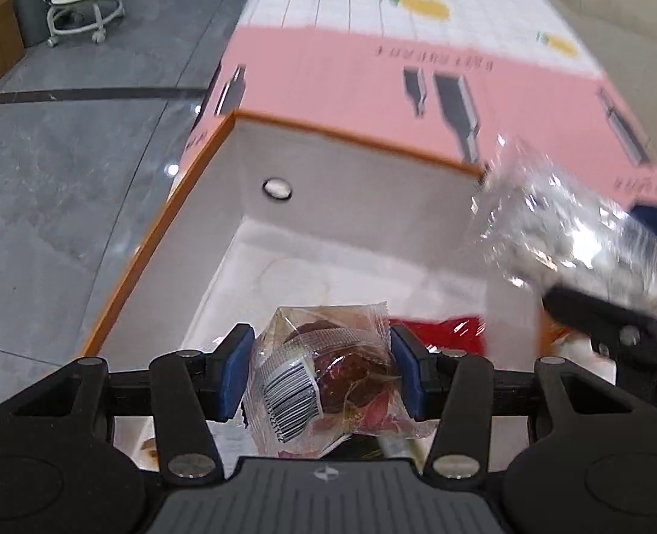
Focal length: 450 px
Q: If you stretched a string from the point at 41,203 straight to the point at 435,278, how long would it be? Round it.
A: 90 centimetres
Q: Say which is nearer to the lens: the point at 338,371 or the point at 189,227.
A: The point at 338,371
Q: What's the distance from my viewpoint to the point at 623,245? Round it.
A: 15 centimetres
